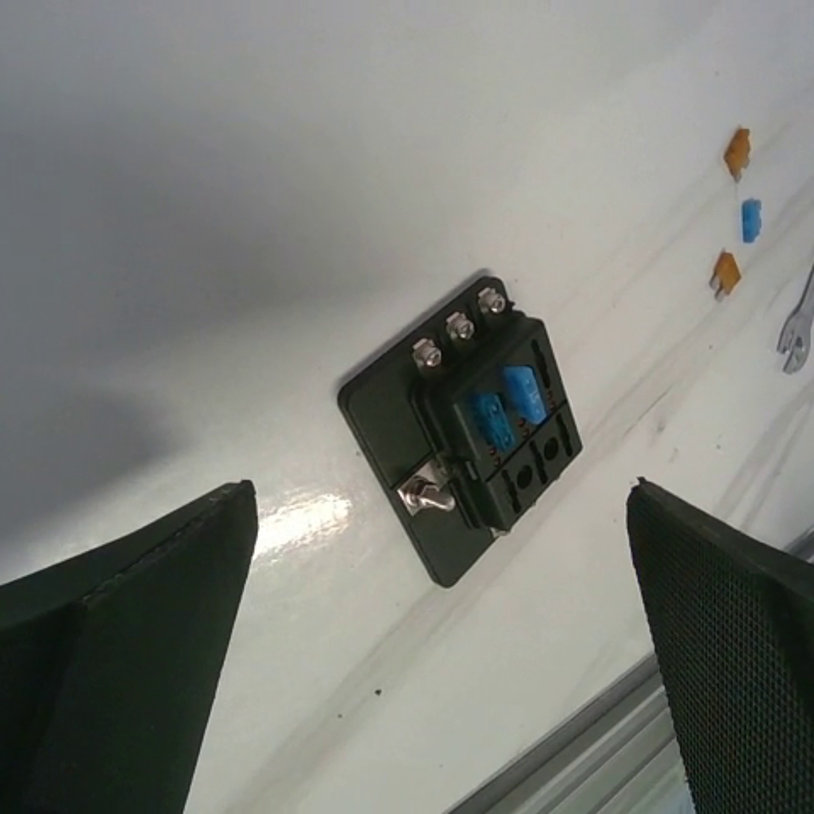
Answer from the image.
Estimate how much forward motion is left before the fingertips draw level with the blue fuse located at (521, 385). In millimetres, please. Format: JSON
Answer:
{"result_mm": 52}
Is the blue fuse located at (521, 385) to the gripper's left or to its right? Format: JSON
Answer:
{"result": "right"}
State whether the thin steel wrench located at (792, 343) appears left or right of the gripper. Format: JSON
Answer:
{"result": "right"}
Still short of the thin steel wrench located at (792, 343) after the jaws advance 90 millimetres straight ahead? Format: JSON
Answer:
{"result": true}
